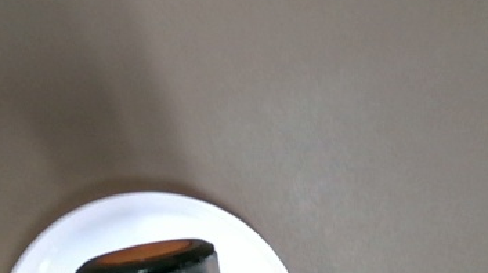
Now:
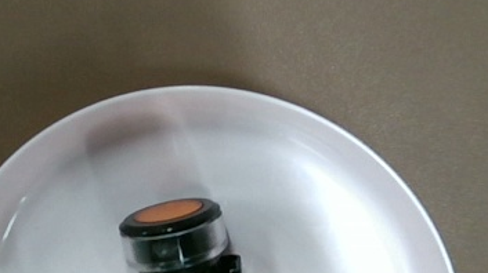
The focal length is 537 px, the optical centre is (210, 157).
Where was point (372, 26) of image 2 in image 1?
[260, 158]
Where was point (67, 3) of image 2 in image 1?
[84, 138]
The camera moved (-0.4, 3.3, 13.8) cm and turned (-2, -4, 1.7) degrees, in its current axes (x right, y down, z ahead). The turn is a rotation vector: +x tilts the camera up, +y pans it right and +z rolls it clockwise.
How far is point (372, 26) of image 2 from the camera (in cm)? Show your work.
Same point in image 1: (260, 158)
Lens distortion: small
With the camera's turn undone = (260, 158) rotated by (2, 4, -1.7) degrees = (298, 137)
Parallax in y = 137 - 26 = 111 px
Pixels from centre = 137 - 157 = -20 px
Depth = (focal length * move down - pixels from centre * move ahead) / parallax = (537 * 3.3 - (-20) * 13.8) / 111 = (1772.1 - (-276)) / 111 = 2048.1 / 111 = 18.5 cm
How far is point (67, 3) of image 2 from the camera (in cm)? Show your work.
Same point in image 1: (84, 138)
Lens distortion: small
With the camera's turn undone = (84, 138) rotated by (2, 4, -1.7) degrees = (122, 123)
Parallax in y = 123 - 3 = 120 px
Pixels from centre = 123 - 157 = -34 px
Depth = (focal length * move down - pixels from centre * move ahead) / parallax = (537 * 3.3 - (-34) * 13.8) / 120 = (1772.1 - (-469.2)) / 120 = 2241.3 / 120 = 18.7 cm
